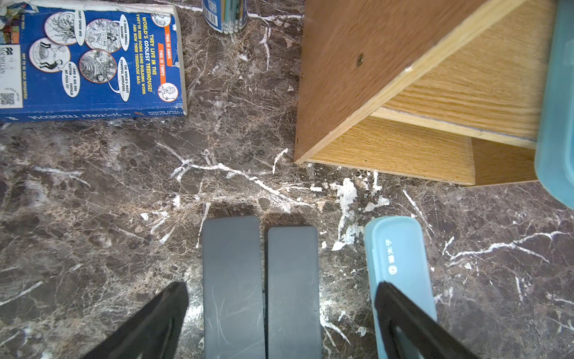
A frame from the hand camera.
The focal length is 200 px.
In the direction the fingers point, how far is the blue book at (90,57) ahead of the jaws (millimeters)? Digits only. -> 208
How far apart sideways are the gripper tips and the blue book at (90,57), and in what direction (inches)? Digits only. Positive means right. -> -8.8
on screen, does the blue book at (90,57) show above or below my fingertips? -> above
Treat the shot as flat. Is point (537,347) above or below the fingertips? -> below
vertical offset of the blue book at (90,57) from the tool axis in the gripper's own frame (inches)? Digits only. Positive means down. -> -4.0
